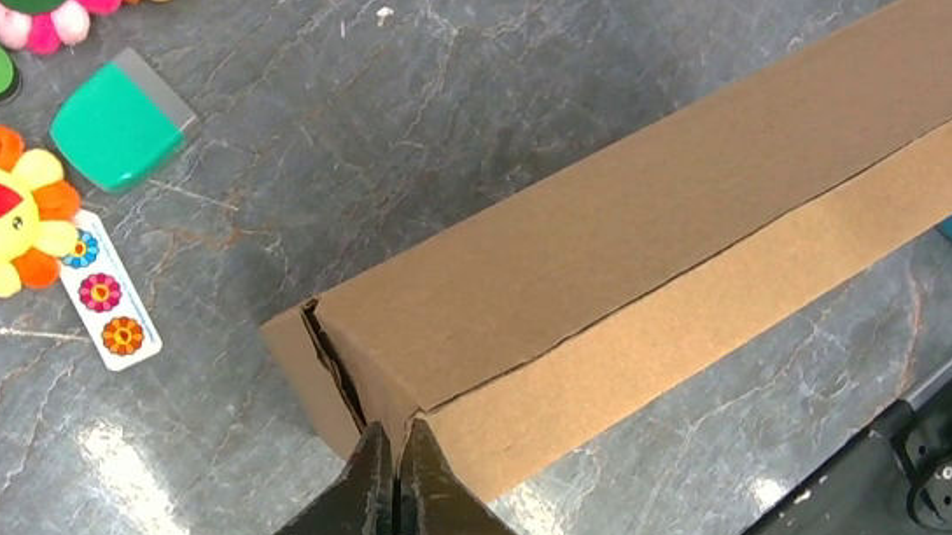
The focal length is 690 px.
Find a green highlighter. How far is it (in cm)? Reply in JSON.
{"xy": [123, 121], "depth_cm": 28.7}
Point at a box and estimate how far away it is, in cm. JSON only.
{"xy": [776, 224], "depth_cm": 17.2}
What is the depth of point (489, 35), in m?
0.35
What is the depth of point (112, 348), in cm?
30.6
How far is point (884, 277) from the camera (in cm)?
42.6
